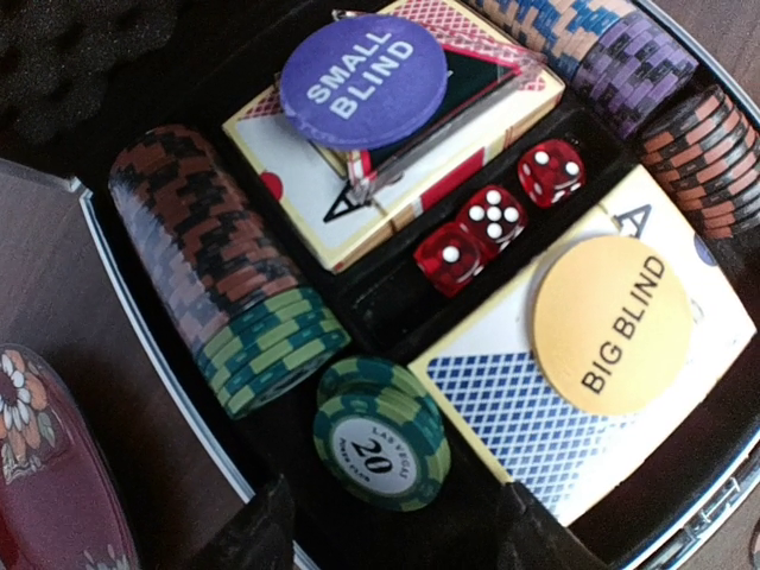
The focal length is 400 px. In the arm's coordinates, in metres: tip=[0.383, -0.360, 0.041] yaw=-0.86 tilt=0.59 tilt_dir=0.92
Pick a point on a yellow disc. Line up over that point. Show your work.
Yellow disc: at (613, 323)
Where the gripper would land: (398, 496)
Offset right in the image ~ 0.055 m
Offset up in the image ~ 0.046 m
Image right, in the arm's axes = (cos(yaw), sin(yaw)) = (cos(-0.86), sin(-0.86)) = (0.652, -0.758)
Image up, in the arm's axes = (-sin(yaw), cos(yaw)) = (0.758, 0.652)
Move = offset right * image right + offset up * image up = 0.055 * (0.652, -0.758) + 0.046 * (0.758, 0.652) = (0.071, -0.012) m
Goal = tip + move = (0.383, -0.360) + (0.071, -0.012) = (0.454, -0.372) m
Length of the move = sqrt(0.071**2 + (-0.012)**2) = 0.072 m
Lined up before the move (within 0.02 m)? 0.072 >= 0.02, so no
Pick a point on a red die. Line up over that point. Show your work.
Red die: at (550, 171)
Where the gripper would land: (398, 496)
Offset right in the image ~ 0.044 m
Offset up in the image ~ 0.091 m
Image right, in the arm's axes = (cos(yaw), sin(yaw)) = (cos(-0.86), sin(-0.86)) = (0.652, -0.758)
Image up, in the arm's axes = (-sin(yaw), cos(yaw)) = (0.758, 0.652)
Move = offset right * image right + offset up * image up = 0.044 * (0.652, -0.758) + 0.091 * (0.758, 0.652) = (0.098, 0.026) m
Goal = tip + move = (0.383, -0.360) + (0.098, 0.026) = (0.481, -0.334) m
Length of the move = sqrt(0.098**2 + 0.026**2) = 0.101 m
Lined up before the move (within 0.02 m)? 0.101 >= 0.02, so no
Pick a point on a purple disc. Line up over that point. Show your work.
Purple disc: at (362, 82)
Where the gripper would land: (398, 496)
Offset right in the image ~ -0.007 m
Offset up in the image ~ 0.109 m
Image right, in the arm's axes = (cos(yaw), sin(yaw)) = (cos(-0.86), sin(-0.86)) = (0.652, -0.758)
Image up, in the arm's axes = (-sin(yaw), cos(yaw)) = (0.758, 0.652)
Move = offset right * image right + offset up * image up = -0.007 * (0.652, -0.758) + 0.109 * (0.758, 0.652) = (0.078, 0.076) m
Goal = tip + move = (0.383, -0.360) + (0.078, 0.076) = (0.461, -0.284) m
Length of the move = sqrt(0.078**2 + 0.076**2) = 0.109 m
Lined up before the move (within 0.02 m)? 0.109 >= 0.02, so no
